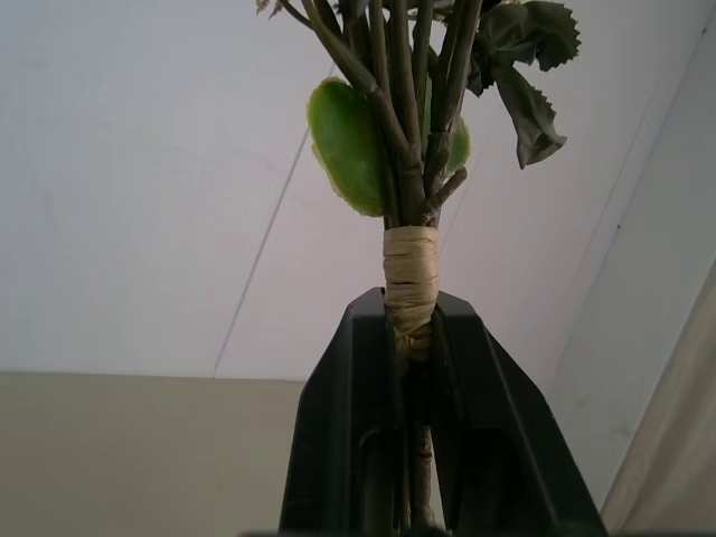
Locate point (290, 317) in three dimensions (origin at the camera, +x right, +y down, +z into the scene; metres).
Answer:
(-0.099, 0.065, 0.641)

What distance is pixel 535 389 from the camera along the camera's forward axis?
0.067 m

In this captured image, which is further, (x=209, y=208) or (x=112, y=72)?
(x=209, y=208)

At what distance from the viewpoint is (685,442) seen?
110.4cm

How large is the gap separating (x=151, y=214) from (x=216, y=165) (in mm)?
87

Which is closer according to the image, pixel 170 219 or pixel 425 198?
pixel 425 198

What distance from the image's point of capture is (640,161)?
1045 millimetres

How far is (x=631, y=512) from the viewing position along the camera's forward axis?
1197 mm

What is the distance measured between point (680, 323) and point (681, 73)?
0.582 metres

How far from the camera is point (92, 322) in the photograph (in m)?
0.444

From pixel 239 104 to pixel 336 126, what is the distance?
428 mm

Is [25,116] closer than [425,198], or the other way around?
[425,198]

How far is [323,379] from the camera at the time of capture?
0.069 meters

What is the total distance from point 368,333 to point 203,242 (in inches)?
18.28

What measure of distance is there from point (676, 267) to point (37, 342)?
1206mm

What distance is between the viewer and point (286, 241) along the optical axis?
591 mm

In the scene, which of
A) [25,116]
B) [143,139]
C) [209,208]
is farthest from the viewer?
[209,208]

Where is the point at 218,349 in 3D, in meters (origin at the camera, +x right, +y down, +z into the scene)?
(-0.181, 0.100, 0.570)

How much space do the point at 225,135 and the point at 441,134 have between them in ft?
1.425

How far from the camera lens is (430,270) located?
8.8 cm

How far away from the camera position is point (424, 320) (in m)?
0.086

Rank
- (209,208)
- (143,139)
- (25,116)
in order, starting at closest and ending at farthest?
(25,116) < (143,139) < (209,208)

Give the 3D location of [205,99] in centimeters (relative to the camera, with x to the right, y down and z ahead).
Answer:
(-15.6, -17.7, 44.6)
